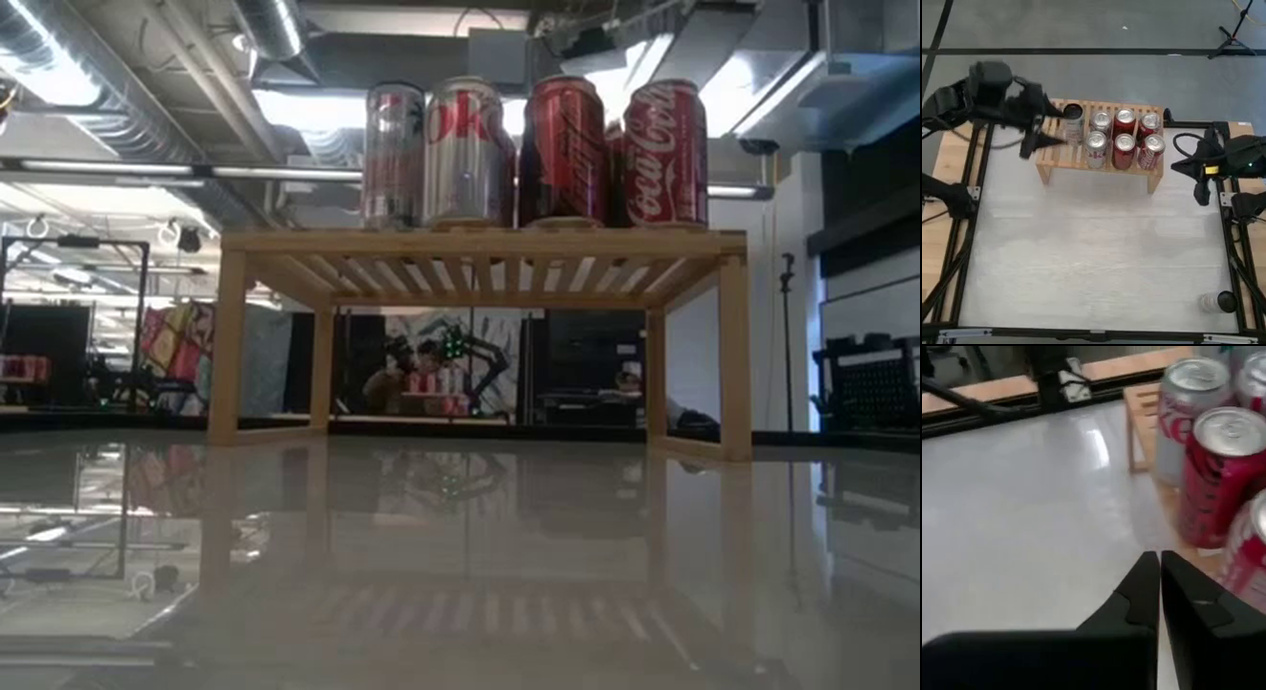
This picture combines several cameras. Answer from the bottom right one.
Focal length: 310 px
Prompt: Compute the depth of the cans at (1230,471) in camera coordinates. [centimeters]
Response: 20.5 centimeters.

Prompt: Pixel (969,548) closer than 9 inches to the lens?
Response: No.

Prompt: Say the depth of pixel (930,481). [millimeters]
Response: 656 millimeters.

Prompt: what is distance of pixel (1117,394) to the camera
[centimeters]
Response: 74.1 centimeters.

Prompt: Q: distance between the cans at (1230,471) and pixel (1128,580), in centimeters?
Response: 15.7 centimeters.

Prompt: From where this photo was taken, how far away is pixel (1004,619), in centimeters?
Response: 46.5 centimeters.

